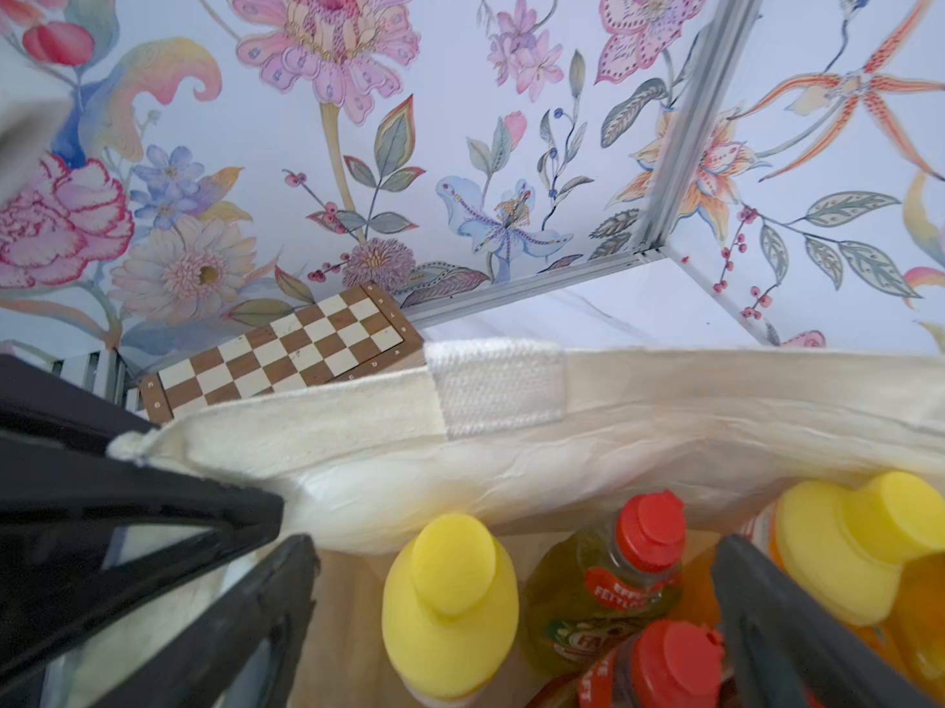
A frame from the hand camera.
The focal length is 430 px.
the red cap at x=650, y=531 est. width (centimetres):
3
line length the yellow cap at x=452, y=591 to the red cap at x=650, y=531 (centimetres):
10
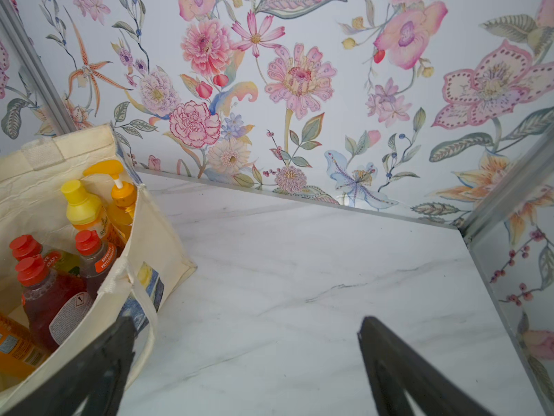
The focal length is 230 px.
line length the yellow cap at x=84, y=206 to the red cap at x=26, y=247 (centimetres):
8
